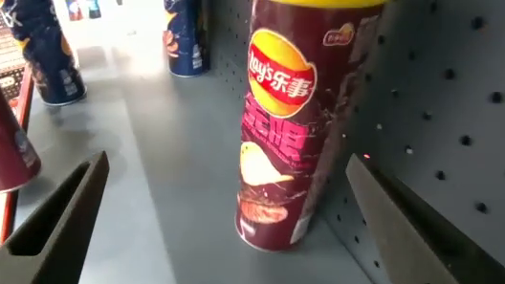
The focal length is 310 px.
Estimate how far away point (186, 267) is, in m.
0.278
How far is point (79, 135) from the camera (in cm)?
41.2
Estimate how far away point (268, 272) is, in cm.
27.2
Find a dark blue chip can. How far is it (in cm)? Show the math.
Pixel: (30, 14)
Edge pixels: (24, 56), (65, 40)
Size in pixels = sqrt((65 - 24)**2 + (56 - 40)**2) = 44 px
Real size ~ 5.7 cm
Depth = focal length * real size / size in pixels = 310 * 5.7 / 44 = 40.2 cm
